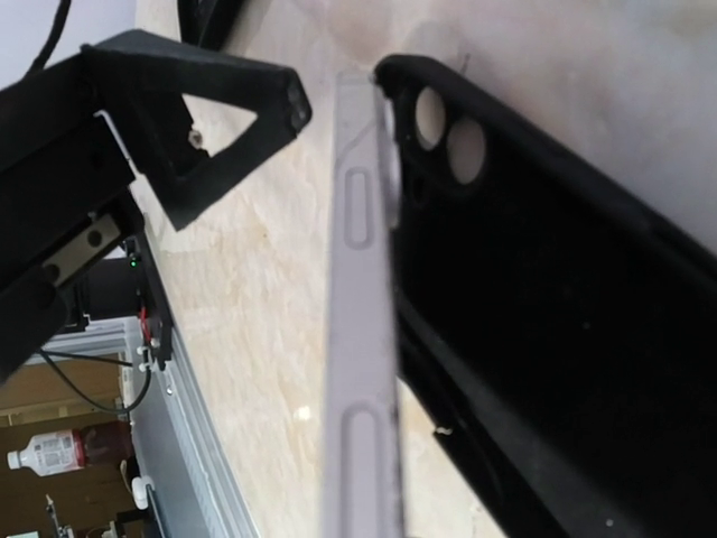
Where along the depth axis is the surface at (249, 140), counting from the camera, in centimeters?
15.4

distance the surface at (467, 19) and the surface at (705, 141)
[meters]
0.068

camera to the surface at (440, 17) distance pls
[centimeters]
13.8

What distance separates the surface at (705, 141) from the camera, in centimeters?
8.3

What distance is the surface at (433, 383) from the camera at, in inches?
5.9

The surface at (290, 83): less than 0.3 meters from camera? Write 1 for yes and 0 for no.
1

